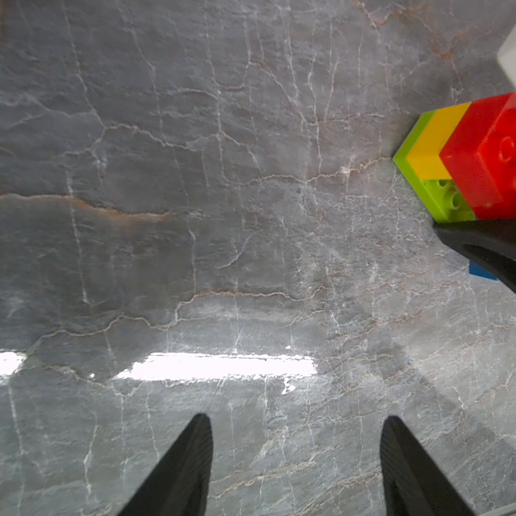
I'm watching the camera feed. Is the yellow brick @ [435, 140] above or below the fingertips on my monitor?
Above

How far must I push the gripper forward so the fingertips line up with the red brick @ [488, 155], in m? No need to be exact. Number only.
0.08

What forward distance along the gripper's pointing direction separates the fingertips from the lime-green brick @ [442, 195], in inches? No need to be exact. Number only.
4

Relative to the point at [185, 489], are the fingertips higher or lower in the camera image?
Higher

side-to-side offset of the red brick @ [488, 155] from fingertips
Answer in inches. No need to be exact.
3 to the right

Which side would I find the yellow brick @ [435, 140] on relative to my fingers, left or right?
right

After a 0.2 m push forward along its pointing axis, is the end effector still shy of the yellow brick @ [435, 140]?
No

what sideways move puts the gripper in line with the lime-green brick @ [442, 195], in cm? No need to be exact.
8 to the right

